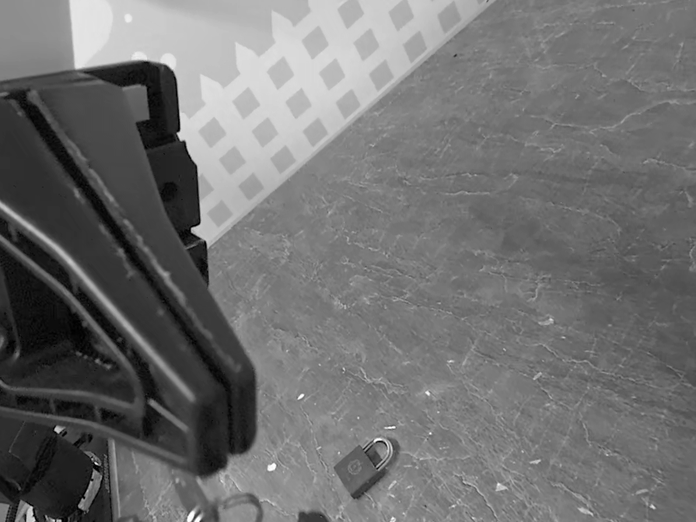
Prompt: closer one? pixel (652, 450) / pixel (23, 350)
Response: pixel (23, 350)

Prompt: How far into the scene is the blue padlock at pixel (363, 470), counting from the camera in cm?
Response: 37.2 cm

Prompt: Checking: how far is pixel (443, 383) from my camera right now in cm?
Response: 40.1 cm

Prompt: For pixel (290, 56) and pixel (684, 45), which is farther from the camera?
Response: pixel (290, 56)

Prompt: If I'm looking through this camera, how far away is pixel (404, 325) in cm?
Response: 45.0 cm

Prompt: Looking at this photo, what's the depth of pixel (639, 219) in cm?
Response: 42.0 cm

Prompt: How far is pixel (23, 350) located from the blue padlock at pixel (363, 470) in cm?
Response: 30.3 cm

